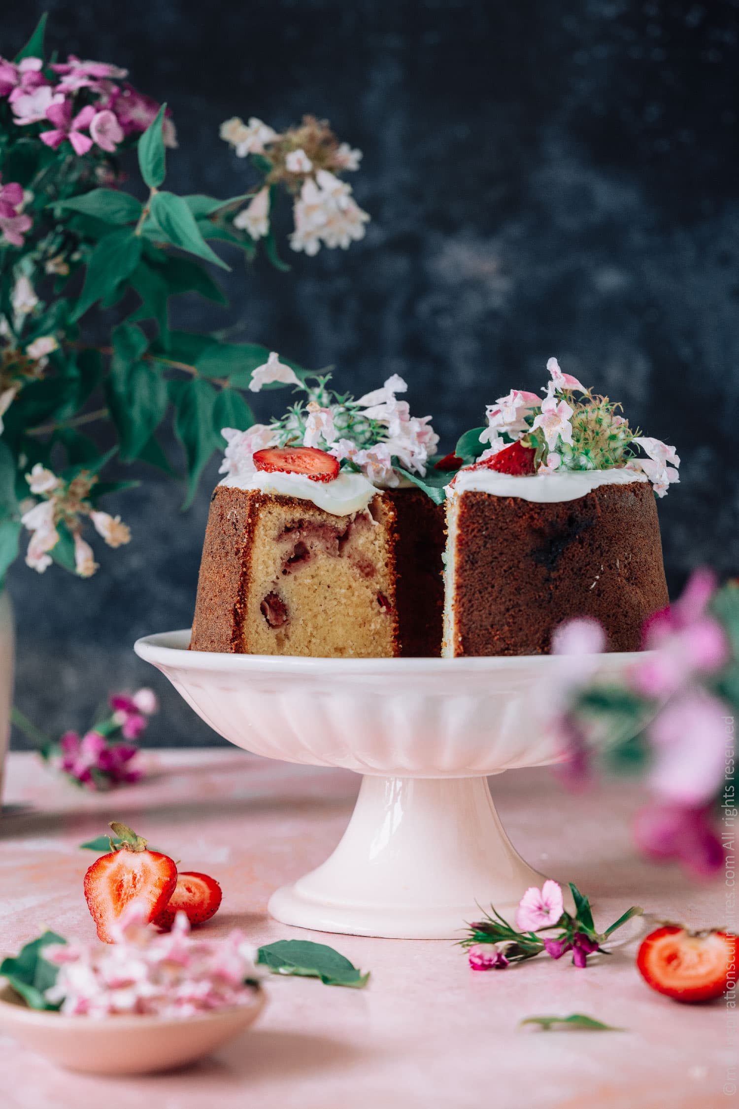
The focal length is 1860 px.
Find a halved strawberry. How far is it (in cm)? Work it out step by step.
Pixel: (127, 882)
Opposite edges: (98, 936), (151, 850)
Size in the image = sqrt((151 - 98)^2 + (936 - 850)^2) = 101 px
True size ≈ 4.5 cm
Depth = focal length * true size / size in the image = 1860 * 4.5 / 101 = 82.9 cm
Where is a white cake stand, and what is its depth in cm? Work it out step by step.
Pixel: (401, 764)
Opposite edges: (149, 636), (539, 875)
Size in the image = sqrt((539 - 149)^2 + (875 - 636)^2) = 457 px
True size ≈ 20.8 cm
Depth = focal length * true size / size in the image = 1860 * 20.8 / 457 = 84.7 cm
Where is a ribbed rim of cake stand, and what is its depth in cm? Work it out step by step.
Pixel: (297, 663)
Opposite edges: (137, 654), (643, 659)
Size in the image = sqrt((643 - 137)^2 + (659 - 654)^2) = 506 px
True size ≈ 22.0 cm
Depth = focal length * true size / size in the image = 1860 * 22.0 / 506 = 80.9 cm
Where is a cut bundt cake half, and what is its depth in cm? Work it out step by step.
Pixel: (554, 524)
Opposite edges: (512, 654), (592, 395)
Size in the image = sqrt((592 - 512)^2 + (654 - 395)^2) = 271 px
True size ≈ 12.8 cm
Depth = focal length * true size / size in the image = 1860 * 12.8 / 271 = 87.9 cm
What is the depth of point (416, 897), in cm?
86.3
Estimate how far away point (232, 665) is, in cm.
81.7
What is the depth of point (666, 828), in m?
0.555
